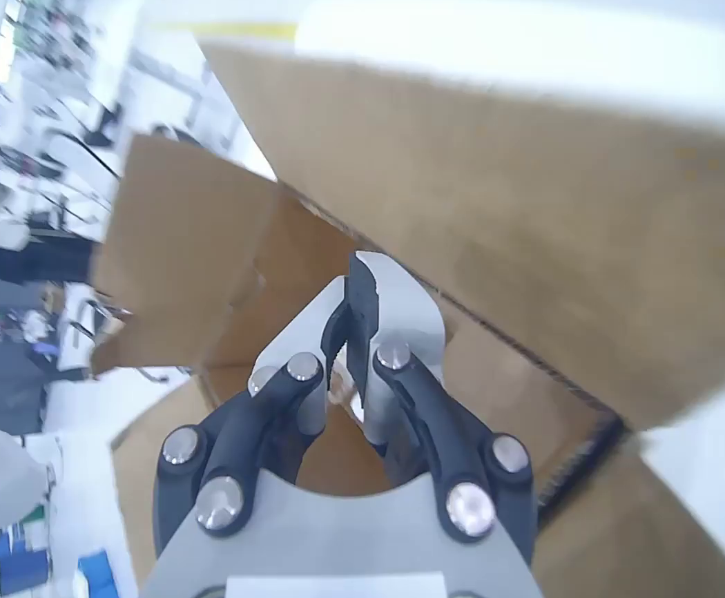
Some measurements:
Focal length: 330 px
Behind the spot at pixel (187, 485), at a greater camera distance, sits the spot at pixel (485, 65), by 0.27 m.
Behind the spot at pixel (69, 469), at a greater camera distance, sits the spot at pixel (17, 350), by 0.53 m.
Behind the spot at pixel (259, 223), at a greater camera distance, sits the spot at pixel (105, 579), by 2.04 m.
From where the picture was taken, the spot at pixel (161, 393) is about 2.17 m away.
The estimated distance from the spot at pixel (161, 393) to the spot at pixel (485, 65) is 2.51 m.
The Euclidean distance from the spot at pixel (69, 469) to the spot at pixel (259, 223) measures 4.71 m.
